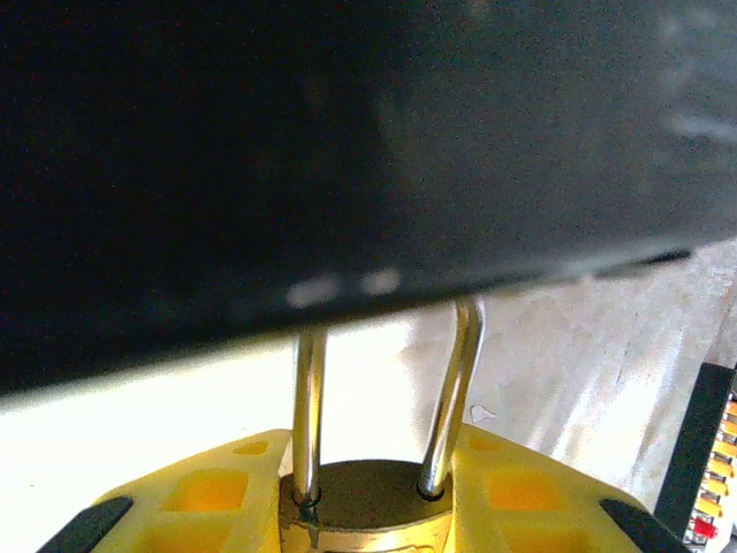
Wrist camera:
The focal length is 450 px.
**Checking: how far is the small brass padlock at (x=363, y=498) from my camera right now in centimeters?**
7.6 cm.

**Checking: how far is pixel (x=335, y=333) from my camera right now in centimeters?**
12.2 cm.

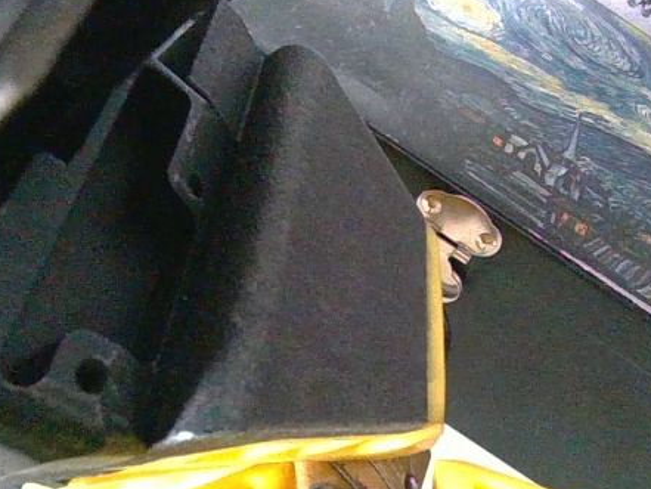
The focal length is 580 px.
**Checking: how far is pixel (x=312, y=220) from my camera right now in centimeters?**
6.9 cm.

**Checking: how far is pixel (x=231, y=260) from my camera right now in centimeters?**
6.1 cm.

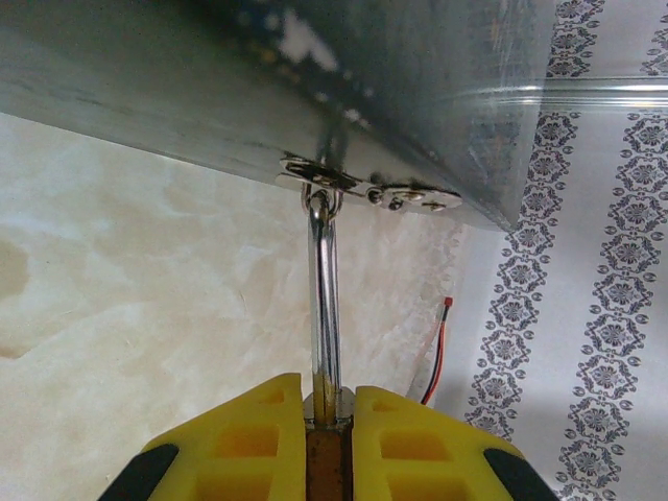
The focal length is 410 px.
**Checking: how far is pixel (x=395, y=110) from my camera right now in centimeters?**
4.8 cm.

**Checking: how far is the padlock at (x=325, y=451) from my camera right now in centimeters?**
7.3 cm.

